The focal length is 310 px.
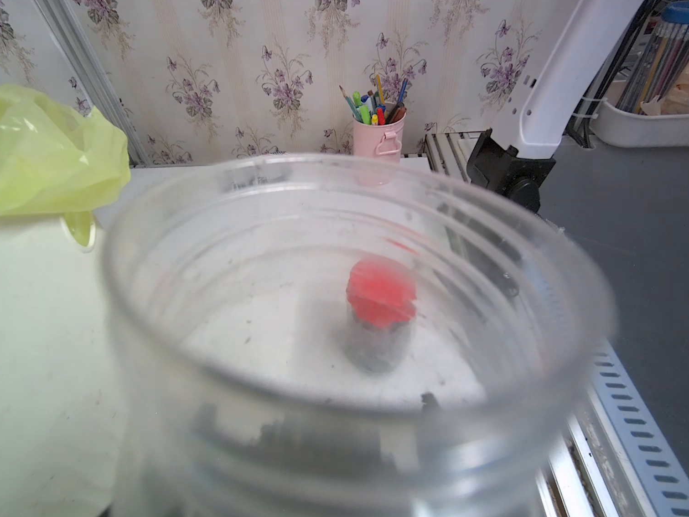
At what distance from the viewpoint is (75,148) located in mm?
135

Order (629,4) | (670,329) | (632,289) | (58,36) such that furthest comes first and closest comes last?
1. (58,36)
2. (632,289)
3. (670,329)
4. (629,4)

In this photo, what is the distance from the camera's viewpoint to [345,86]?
2.158ft

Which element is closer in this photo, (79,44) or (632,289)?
(632,289)

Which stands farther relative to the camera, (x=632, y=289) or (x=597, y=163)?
(x=597, y=163)

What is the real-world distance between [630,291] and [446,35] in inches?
19.78

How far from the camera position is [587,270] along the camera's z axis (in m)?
0.456

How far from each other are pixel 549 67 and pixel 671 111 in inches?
20.19

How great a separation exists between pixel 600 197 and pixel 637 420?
1.181ft

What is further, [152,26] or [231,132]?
[231,132]

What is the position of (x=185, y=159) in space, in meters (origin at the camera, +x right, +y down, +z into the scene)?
(-0.421, -0.244, 0.767)

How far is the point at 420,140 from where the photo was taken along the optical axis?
743mm

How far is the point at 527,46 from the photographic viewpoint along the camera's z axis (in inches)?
24.53

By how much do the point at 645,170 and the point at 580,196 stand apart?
15.2 cm

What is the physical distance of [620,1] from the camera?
27.4 centimetres

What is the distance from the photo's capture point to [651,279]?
0.448m

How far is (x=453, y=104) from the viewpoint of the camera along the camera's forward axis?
27.20 inches

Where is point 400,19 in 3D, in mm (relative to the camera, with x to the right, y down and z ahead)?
(103, -422, 580)

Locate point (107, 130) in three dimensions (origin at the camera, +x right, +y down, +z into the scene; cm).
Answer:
(-13.8, -7.0, 16.5)

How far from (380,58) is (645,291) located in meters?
0.559

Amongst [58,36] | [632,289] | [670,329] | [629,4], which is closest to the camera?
[629,4]

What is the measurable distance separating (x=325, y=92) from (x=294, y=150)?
152mm

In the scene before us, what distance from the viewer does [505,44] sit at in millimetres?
618
